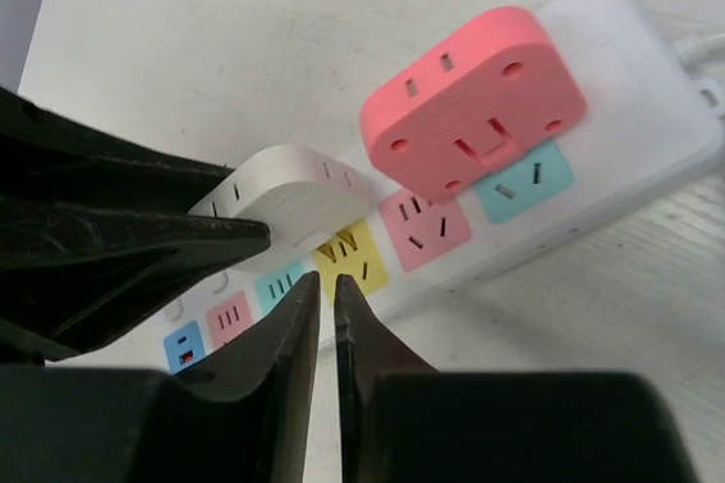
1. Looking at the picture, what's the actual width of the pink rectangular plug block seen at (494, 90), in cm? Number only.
6.3
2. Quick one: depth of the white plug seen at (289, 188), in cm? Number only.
17.5
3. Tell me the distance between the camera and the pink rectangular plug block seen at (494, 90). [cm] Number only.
14.9
